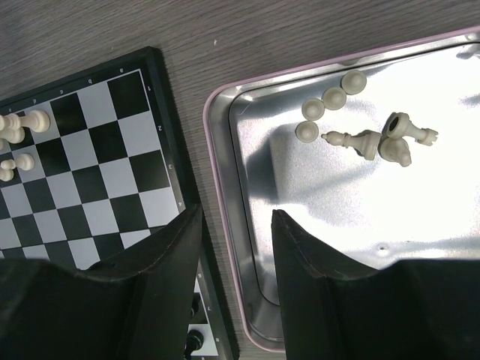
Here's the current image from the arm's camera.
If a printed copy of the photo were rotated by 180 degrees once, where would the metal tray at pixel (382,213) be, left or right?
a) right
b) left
b
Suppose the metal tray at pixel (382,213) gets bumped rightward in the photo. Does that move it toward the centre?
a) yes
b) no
b
